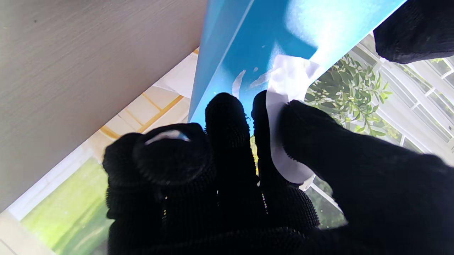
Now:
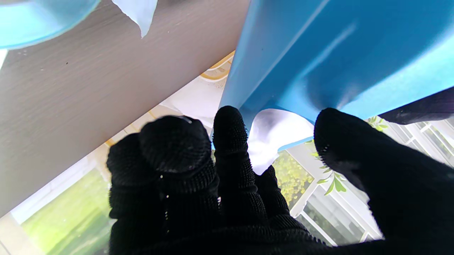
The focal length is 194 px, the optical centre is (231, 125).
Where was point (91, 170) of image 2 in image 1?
[88, 159]
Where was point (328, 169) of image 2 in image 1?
hidden
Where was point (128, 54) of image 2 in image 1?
[110, 16]
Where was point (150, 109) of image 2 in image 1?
[144, 91]
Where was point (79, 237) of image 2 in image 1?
[84, 228]
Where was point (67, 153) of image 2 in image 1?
[59, 142]
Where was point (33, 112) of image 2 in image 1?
[7, 86]
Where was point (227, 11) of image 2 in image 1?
out of view
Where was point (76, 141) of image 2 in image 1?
[66, 127]
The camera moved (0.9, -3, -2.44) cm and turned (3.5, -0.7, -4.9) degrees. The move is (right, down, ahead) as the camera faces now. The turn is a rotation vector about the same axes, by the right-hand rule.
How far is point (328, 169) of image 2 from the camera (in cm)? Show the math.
Same point in image 1: hidden, so can't triangulate
Estimated depth ≈ 52.5 cm
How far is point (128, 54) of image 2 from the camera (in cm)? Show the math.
Same point in image 1: (110, 16)
Lens distortion: small
Corrected for the turn = (110, 16) rotated by (-3.5, 0.7, 4.9) degrees = (126, 22)
Shift in y = 22 - 54 = -32 px
Pixels from centre = 22 - 125 = -103 px
Depth = (focal length × move down - pixels from centre × move ahead) / shift = (194 × (-3) - (-103) × (-2.44)) / (-32) = (-582 - 251.32) / (-32) = -833.32 / (-32) = 26.0 cm
